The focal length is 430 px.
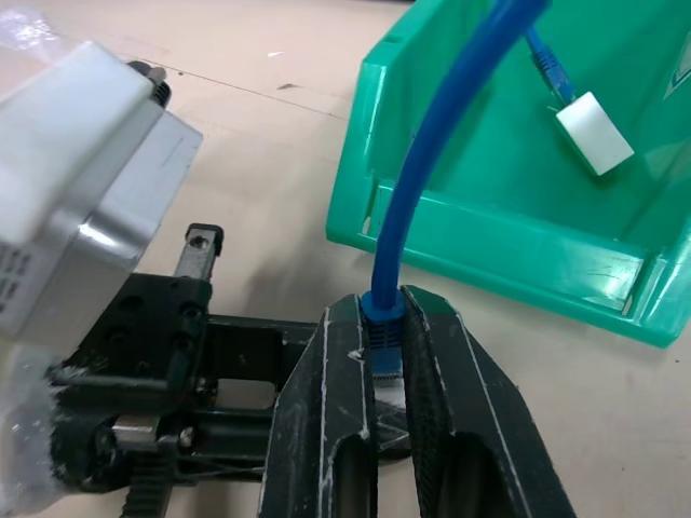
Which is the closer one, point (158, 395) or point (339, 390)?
point (339, 390)

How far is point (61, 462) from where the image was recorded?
4.07 inches

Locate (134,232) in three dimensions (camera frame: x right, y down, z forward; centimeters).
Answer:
(-3.6, -0.5, 7.4)

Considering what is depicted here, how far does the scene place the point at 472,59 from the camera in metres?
0.062

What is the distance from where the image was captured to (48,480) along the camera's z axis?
0.102m

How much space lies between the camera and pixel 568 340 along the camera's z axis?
0.509 ft

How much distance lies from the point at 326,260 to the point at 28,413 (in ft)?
0.397

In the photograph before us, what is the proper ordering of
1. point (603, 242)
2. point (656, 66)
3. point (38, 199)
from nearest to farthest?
point (38, 199) → point (603, 242) → point (656, 66)

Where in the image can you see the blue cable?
[409,181]

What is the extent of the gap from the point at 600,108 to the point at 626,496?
149mm

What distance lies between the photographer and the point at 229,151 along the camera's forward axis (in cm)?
24.2

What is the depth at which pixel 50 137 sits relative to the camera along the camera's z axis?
0.067 metres

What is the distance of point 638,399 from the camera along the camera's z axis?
0.142 metres

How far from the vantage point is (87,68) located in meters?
0.077

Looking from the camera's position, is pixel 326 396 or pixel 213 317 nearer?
pixel 326 396

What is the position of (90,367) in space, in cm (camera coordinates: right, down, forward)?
(-6.1, 2.6, 10.2)

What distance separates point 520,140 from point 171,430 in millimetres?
202

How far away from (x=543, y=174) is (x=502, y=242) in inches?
3.46
